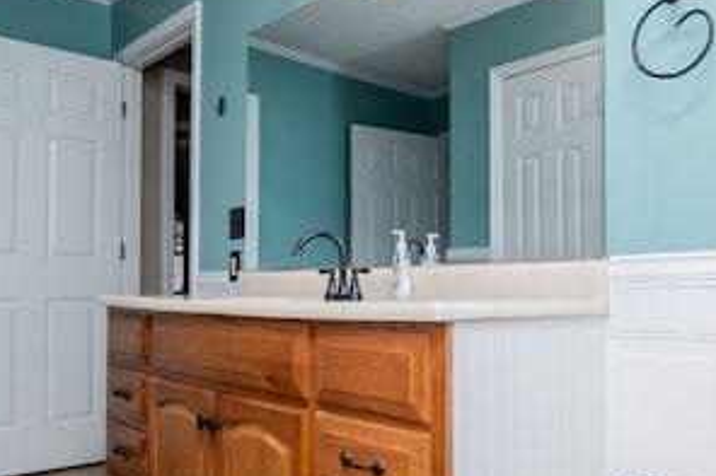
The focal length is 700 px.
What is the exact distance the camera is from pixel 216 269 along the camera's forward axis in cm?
277

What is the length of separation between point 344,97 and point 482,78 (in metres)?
0.55

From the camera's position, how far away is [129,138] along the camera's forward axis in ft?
12.0

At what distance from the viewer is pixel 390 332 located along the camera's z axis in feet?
3.96

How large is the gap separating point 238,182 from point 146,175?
4.64 ft

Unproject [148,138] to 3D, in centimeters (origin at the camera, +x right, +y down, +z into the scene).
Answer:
(-111, -52, 386)

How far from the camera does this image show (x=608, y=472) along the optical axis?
1.41 meters

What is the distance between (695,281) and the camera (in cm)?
131

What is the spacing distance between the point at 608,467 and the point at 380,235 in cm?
91

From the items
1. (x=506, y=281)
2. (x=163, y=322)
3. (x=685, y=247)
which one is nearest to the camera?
(x=685, y=247)

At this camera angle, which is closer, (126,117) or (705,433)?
(705,433)

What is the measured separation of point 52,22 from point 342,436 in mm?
3142

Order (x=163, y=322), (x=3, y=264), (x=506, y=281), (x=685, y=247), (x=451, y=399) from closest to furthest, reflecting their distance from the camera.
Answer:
1. (x=451, y=399)
2. (x=685, y=247)
3. (x=506, y=281)
4. (x=163, y=322)
5. (x=3, y=264)

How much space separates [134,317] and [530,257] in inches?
47.0

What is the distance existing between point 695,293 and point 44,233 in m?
2.95

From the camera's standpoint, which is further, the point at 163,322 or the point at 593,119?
the point at 163,322

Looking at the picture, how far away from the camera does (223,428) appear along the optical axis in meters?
1.63

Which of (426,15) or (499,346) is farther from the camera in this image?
(426,15)

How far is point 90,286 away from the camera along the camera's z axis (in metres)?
3.47

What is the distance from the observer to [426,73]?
1.93m

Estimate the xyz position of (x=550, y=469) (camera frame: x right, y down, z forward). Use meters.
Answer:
(0.37, 0.44, 1.28)

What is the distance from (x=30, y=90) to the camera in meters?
3.36

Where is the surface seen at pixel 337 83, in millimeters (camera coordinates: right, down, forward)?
(-59, -483, 2252)
